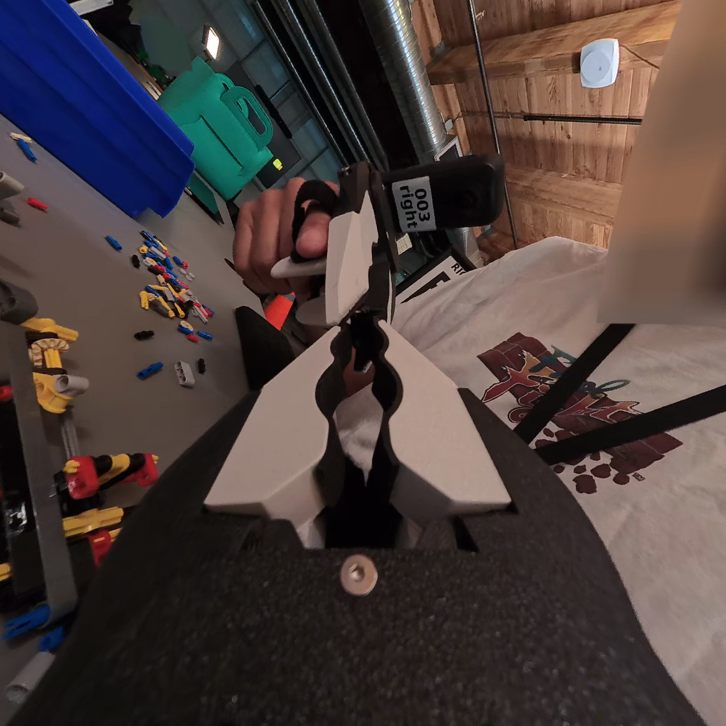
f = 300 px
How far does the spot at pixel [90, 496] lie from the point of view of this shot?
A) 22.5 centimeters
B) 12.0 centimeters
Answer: B) 12.0 centimeters
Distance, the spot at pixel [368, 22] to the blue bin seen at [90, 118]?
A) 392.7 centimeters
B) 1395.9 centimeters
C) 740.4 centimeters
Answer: A) 392.7 centimeters
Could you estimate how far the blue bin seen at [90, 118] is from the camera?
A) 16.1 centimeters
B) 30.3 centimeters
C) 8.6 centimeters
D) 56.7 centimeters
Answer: B) 30.3 centimeters
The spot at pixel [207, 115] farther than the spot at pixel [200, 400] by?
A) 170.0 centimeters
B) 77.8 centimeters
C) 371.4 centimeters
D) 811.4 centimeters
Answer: B) 77.8 centimeters
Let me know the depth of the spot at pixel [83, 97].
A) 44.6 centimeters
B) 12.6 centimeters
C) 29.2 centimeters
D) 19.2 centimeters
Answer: C) 29.2 centimeters
